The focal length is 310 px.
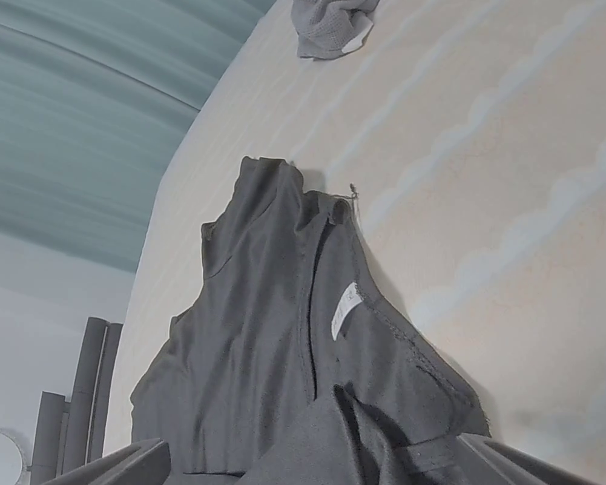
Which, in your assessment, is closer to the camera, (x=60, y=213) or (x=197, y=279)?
(x=197, y=279)

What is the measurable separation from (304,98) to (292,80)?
0.281ft

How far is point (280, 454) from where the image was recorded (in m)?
0.16

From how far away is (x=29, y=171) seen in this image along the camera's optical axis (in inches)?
62.57

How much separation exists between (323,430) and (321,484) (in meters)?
0.03

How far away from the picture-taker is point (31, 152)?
1508 mm

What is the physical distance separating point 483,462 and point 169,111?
5.886 ft

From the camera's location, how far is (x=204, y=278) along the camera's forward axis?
0.38 metres

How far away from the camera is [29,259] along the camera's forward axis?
1.96m

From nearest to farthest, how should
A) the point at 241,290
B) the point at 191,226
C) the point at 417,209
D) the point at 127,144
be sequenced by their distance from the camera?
the point at 417,209 < the point at 241,290 < the point at 191,226 < the point at 127,144

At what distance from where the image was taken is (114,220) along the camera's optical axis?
201.7 centimetres

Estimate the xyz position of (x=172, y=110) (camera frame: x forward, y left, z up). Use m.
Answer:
(1.518, 0.666, 0.695)

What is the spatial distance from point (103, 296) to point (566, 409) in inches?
109.19

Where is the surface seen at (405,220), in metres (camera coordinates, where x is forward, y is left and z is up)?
(0.180, -0.060, 0.014)

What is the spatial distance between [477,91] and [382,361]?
0.550 feet

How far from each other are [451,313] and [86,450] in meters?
2.43

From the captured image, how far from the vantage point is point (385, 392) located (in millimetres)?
140

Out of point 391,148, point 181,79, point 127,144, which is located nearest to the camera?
point 391,148

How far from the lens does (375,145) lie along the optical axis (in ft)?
0.75

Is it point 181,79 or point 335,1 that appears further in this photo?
point 181,79

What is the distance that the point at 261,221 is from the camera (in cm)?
31.1

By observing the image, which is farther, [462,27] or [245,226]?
[245,226]

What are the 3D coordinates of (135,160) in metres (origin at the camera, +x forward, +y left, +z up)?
(1.705, 0.972, 0.499)
